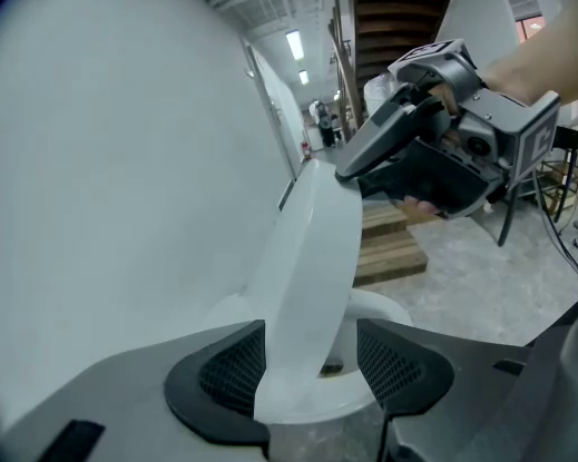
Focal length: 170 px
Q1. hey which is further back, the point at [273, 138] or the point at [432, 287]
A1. The point at [273, 138] is deeper.

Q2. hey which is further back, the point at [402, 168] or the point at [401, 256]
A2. The point at [401, 256] is deeper.

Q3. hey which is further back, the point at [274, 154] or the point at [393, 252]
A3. The point at [274, 154] is deeper.

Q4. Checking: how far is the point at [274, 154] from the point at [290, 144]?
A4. It's about 812 millimeters.

